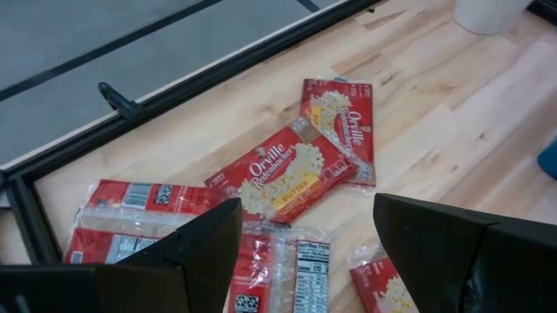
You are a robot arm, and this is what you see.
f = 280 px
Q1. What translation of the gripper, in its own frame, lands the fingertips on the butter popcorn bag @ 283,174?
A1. left 8 mm; down 81 mm; forward 223 mm

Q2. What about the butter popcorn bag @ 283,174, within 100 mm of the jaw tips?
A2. no

